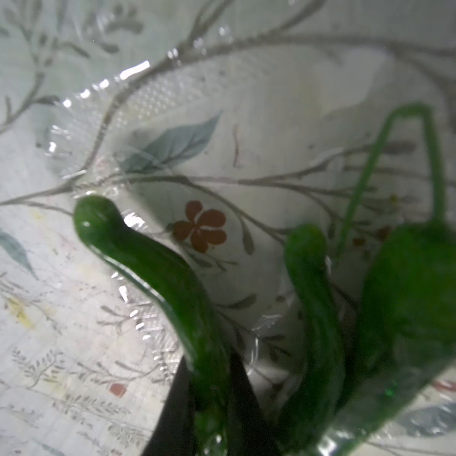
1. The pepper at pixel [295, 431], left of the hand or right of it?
right
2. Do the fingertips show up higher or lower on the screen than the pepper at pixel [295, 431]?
higher
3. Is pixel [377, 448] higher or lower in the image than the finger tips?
lower
